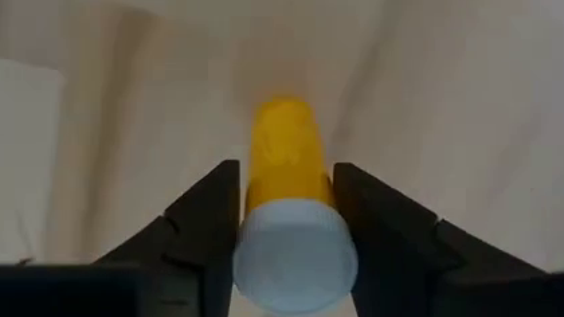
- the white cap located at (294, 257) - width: 23 mm
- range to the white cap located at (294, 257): 80 mm
